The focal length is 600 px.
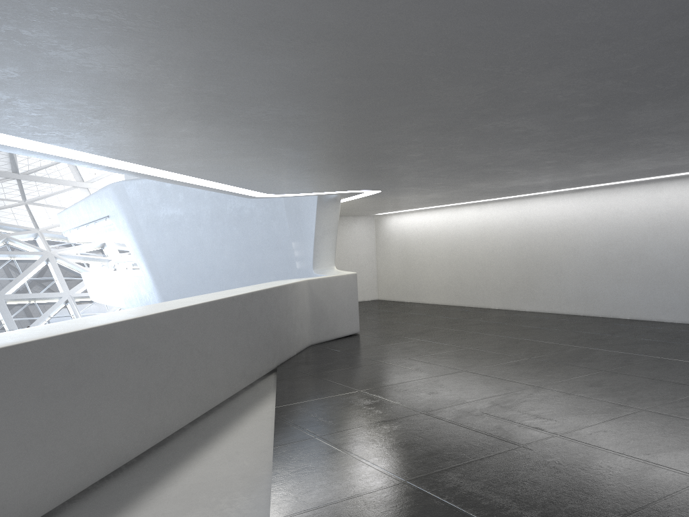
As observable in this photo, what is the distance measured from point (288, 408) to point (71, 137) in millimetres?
4892

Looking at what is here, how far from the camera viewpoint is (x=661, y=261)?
16.2 metres

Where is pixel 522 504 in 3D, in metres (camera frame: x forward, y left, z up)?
(5.41, -1.61, -2.23)

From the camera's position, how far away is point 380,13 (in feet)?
12.7

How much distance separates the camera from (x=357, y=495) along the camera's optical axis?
5.77 m

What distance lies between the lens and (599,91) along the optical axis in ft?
21.2

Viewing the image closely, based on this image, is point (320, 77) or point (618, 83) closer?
point (320, 77)

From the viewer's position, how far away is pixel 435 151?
979 cm

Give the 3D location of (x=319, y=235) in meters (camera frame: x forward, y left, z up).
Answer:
(18.00, 0.76, 0.68)

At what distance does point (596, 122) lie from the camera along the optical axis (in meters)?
8.16

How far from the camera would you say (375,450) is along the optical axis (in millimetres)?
7033

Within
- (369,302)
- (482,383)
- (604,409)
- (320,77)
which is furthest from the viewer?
(369,302)

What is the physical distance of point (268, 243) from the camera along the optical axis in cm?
2132

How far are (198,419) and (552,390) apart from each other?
5.54 metres

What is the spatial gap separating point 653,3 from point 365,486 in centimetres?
485

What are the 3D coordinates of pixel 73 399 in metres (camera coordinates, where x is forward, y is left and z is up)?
(6.19, 2.82, -1.46)

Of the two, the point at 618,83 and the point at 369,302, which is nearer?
the point at 618,83

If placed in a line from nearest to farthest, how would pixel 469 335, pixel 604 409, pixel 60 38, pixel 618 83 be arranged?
1. pixel 60 38
2. pixel 618 83
3. pixel 604 409
4. pixel 469 335

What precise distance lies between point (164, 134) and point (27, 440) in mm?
3507

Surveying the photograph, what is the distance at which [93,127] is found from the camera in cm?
632

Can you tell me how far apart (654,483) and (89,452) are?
18.9ft

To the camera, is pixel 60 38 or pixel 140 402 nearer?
pixel 60 38

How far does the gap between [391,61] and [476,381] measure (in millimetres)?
6861
